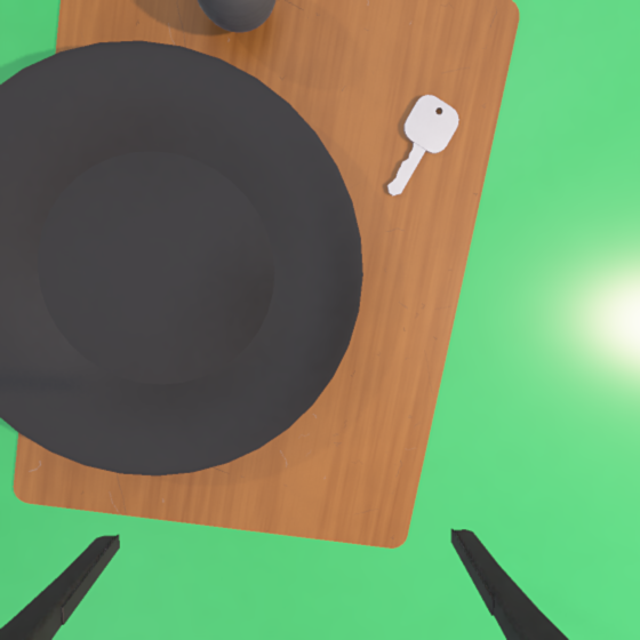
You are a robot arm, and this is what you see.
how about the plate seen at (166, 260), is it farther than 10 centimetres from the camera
yes
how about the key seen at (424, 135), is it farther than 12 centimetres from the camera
yes
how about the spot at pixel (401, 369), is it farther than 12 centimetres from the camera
yes
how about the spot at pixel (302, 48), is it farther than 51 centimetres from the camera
no
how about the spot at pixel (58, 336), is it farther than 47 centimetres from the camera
no
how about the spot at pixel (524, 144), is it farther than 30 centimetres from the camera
no
